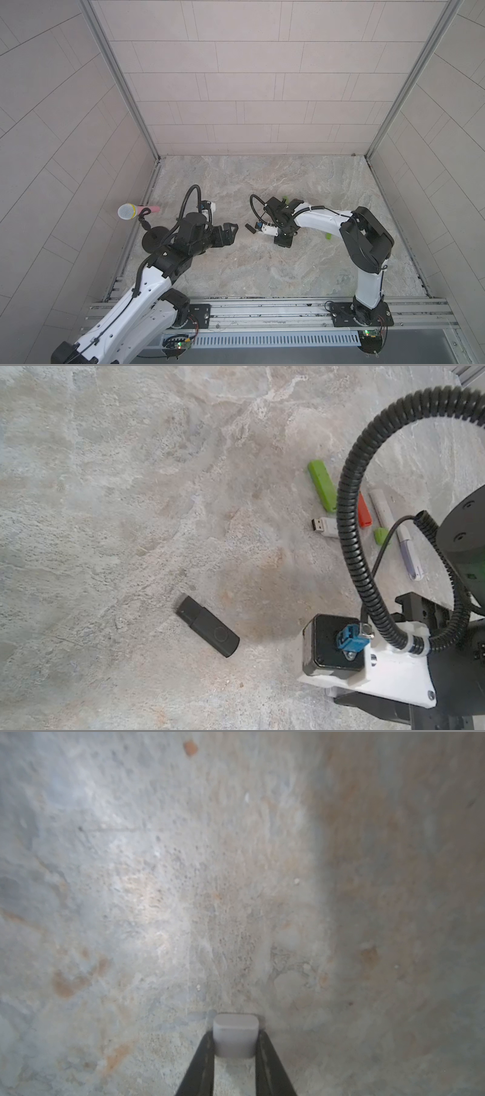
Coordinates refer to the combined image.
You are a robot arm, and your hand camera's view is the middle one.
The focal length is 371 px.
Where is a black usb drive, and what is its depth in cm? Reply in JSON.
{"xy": [207, 625], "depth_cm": 27.6}
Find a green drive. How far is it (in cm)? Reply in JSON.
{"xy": [320, 485], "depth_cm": 39.2}
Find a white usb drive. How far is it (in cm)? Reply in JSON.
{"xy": [322, 527], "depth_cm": 37.7}
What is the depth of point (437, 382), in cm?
67.2
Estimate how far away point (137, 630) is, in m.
0.253
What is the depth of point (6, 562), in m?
0.222
